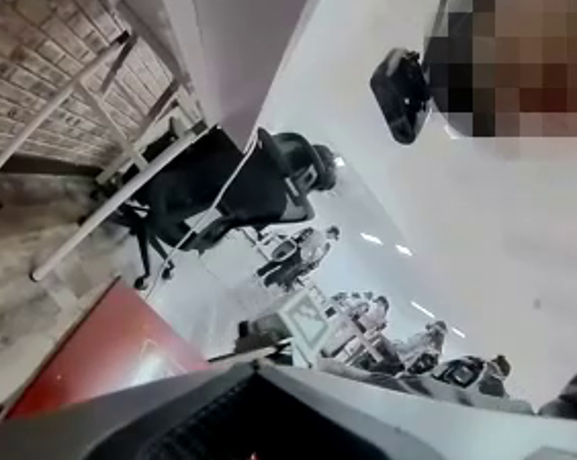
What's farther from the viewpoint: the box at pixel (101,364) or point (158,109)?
point (158,109)
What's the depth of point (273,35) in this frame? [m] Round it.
0.19
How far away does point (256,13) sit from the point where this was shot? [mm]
181
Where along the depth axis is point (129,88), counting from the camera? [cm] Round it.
122
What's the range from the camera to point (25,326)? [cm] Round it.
63
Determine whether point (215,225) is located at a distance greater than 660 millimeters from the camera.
Yes
